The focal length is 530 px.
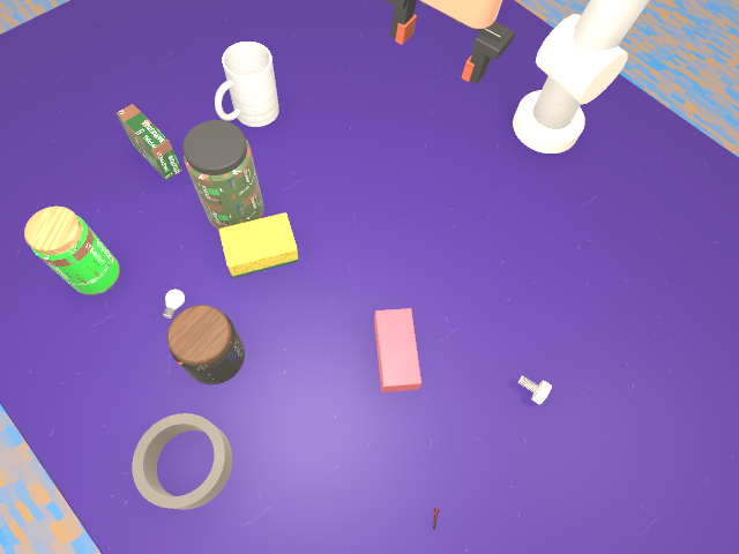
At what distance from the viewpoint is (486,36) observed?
451 millimetres

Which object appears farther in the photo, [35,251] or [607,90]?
[607,90]

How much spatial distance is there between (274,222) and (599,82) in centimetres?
48.2

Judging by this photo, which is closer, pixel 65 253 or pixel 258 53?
pixel 65 253

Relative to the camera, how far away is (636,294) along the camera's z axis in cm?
75.2

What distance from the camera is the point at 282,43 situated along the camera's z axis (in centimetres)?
92.0

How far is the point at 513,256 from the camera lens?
76.8 cm

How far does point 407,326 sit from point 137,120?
47.0 cm

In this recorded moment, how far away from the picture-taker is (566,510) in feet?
2.062

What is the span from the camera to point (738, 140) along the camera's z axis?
2.048m

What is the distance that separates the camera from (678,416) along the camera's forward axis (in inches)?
26.88

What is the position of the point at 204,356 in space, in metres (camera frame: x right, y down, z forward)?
(-0.181, 0.087, 0.587)

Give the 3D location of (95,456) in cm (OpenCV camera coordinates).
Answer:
(-32.2, 21.1, 62.6)

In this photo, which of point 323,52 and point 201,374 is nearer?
point 201,374

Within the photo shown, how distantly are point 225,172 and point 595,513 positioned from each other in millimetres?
593

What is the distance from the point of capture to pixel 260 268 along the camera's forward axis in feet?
2.390

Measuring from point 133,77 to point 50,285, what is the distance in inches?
14.70
